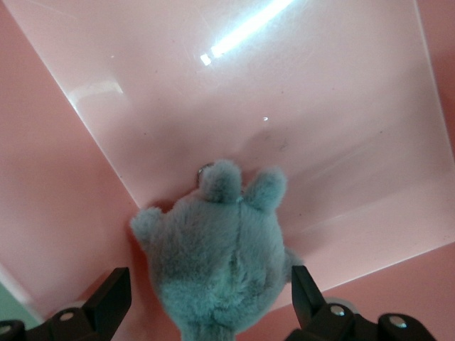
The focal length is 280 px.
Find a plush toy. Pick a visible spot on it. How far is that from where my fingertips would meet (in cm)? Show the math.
Where the fingertips would meet: at (211, 271), depth ≈ 16.4 cm
Plush toy: at (220, 261), depth ≈ 15.0 cm
Ahead = object depth - fingertip depth = 15.0 - 16.4 = -1.4 cm
Right of the fingertips ≈ 0.6 cm
Down from the fingertips ≈ -1.1 cm
Total distance = sqrt(ahead^2 + right^2 + down^2) = sqrt((-1.4)^2 + 0.6^2 + (-1.1)^2) = 1.9 cm
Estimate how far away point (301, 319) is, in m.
0.128
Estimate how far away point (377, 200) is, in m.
0.201
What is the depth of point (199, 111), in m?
0.181
